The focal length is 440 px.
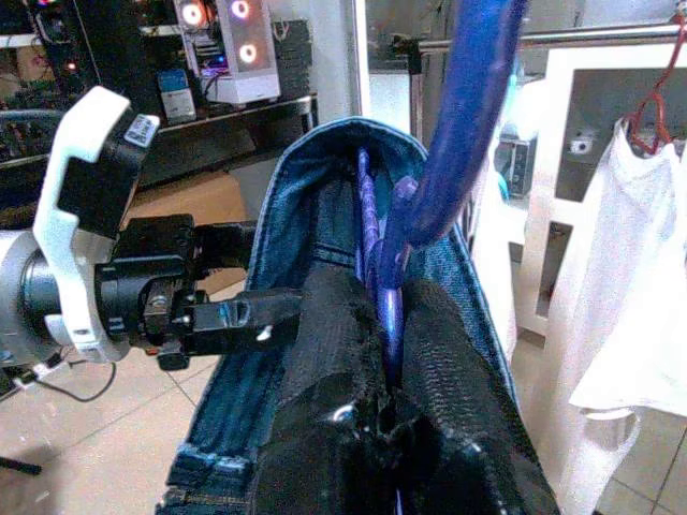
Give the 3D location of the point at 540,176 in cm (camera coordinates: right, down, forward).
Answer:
(43.1, -16.8, 95.8)

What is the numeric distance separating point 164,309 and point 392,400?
0.150 meters

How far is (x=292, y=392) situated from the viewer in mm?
63

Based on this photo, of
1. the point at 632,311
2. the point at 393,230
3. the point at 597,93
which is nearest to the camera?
the point at 393,230

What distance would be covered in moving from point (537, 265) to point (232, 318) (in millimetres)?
994

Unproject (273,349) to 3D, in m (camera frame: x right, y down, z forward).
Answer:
(-0.032, 0.043, 0.190)

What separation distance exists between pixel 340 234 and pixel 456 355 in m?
0.120

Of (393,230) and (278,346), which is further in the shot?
(278,346)

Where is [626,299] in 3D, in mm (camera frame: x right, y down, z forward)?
(330, 56, 508)

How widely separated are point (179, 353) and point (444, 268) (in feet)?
0.386

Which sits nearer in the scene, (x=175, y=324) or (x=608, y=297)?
(x=175, y=324)

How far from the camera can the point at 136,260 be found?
0.197 m

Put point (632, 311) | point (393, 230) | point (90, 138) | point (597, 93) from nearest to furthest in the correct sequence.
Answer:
point (393, 230), point (90, 138), point (632, 311), point (597, 93)

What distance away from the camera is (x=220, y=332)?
181 mm

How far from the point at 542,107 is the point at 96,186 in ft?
3.087

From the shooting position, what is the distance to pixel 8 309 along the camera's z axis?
18.5cm

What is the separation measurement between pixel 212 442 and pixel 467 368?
0.553ft

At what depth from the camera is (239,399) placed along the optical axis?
0.195 meters

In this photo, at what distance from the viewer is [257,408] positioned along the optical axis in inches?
7.78

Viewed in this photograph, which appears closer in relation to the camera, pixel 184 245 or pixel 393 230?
pixel 393 230

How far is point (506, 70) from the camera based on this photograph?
0.161ft

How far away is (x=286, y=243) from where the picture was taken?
0.187 m

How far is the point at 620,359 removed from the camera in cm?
48.3
